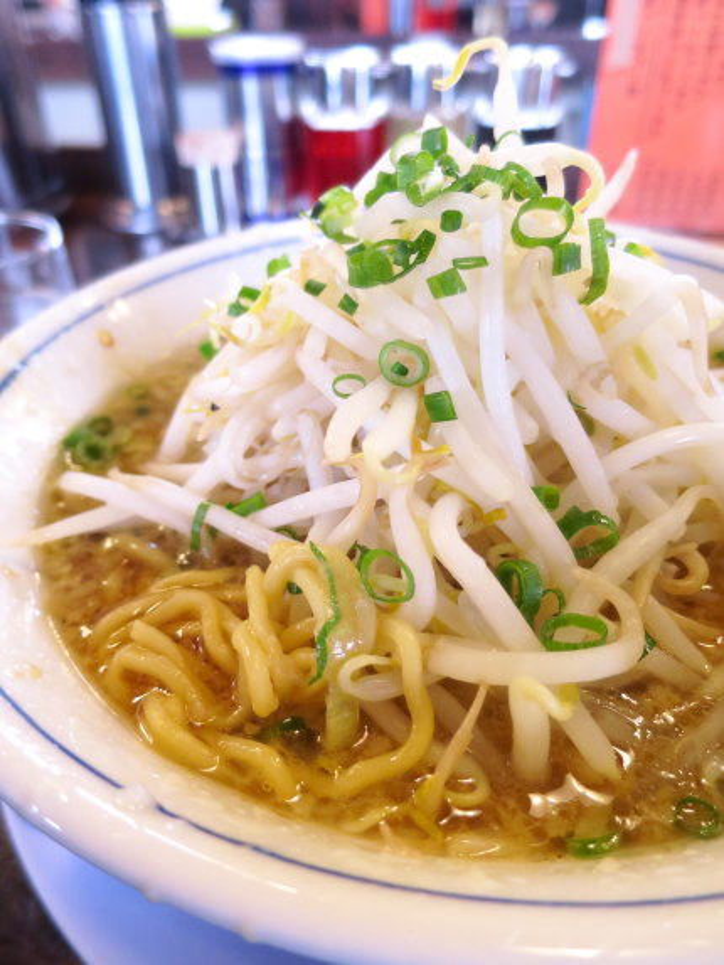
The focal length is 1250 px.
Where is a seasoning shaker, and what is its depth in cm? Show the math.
Pixel: (263, 118)
Opposite edges: (253, 34), (273, 219)
Size in the image = √((273 − 253)² + (219 − 34)²) = 186 px
Real size ≈ 10.0 cm
Depth = focal length × real size ÷ size in the image = 1250 × 10.0 ÷ 186 = 67.2 cm
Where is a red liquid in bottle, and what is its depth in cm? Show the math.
Pixel: (339, 157)
Opposite edges: (305, 174), (383, 133)
Size in the image = √((383 − 305)² + (174 − 133)²) = 88 px
Real size ≈ 4.5 cm
Depth = focal length × real size ÷ size in the image = 1250 × 4.5 ÷ 88 = 63.9 cm
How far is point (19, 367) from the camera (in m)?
0.439
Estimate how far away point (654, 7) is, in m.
0.570
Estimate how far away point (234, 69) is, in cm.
64.8
